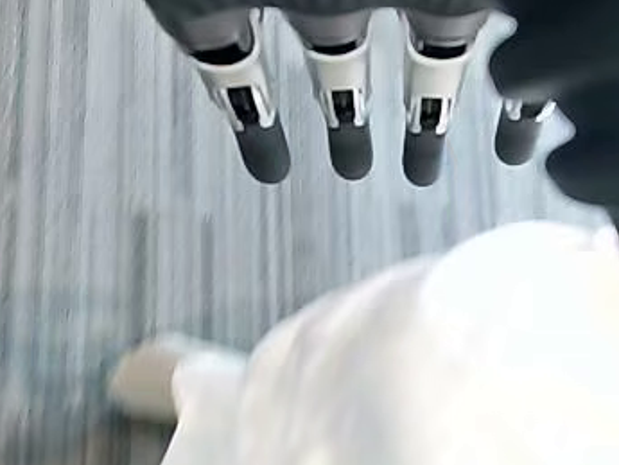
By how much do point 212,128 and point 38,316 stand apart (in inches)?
11.85

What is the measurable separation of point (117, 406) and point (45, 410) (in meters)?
0.067

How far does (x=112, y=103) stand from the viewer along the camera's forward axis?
694mm

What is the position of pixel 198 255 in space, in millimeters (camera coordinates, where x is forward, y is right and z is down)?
(687, -134, 29)

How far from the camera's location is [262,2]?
89mm

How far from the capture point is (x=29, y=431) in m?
0.589

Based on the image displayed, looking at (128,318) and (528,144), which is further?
(128,318)

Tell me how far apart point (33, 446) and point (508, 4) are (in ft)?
2.136

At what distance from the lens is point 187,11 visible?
0.318 ft

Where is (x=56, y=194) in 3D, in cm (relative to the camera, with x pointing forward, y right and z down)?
(65.0, -27.9, -4.2)

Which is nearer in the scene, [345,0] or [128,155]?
[345,0]

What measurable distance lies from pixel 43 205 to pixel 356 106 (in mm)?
571

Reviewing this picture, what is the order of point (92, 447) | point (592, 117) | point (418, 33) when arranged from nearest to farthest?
point (592, 117), point (418, 33), point (92, 447)

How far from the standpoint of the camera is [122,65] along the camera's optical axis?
712 mm

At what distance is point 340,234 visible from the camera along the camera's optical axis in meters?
0.772

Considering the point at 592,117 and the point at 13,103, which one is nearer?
the point at 592,117

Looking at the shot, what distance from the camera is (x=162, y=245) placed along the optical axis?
0.674 meters

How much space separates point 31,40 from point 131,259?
27.9 cm

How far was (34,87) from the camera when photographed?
2.194 feet

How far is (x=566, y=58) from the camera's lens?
0.189ft

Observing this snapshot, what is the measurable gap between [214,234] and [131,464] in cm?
27.4

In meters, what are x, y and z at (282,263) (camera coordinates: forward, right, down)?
(0.729, -0.034, 0.041)

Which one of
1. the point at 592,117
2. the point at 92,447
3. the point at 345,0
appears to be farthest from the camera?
the point at 92,447
